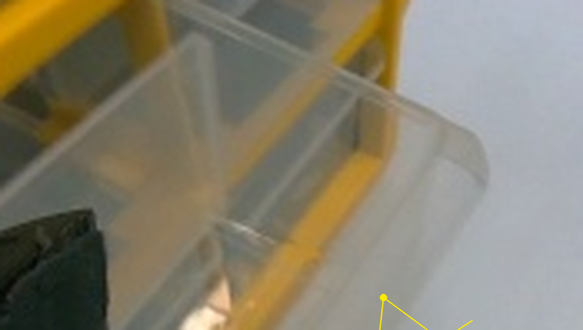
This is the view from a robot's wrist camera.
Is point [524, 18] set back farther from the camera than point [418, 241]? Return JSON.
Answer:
{"estimate": true}
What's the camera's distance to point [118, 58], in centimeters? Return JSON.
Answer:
{"estimate_cm": 20.4}
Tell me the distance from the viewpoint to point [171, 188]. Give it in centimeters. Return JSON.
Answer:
{"estimate_cm": 21.1}
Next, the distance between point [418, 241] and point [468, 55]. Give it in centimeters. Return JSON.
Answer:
{"estimate_cm": 34.3}
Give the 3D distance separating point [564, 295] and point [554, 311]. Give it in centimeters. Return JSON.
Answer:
{"estimate_cm": 1.2}
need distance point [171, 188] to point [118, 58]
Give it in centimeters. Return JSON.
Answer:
{"estimate_cm": 3.8}
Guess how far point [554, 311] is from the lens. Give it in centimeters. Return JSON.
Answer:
{"estimate_cm": 34.3}
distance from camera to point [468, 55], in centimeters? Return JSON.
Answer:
{"estimate_cm": 46.6}
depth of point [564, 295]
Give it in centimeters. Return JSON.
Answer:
{"estimate_cm": 34.8}
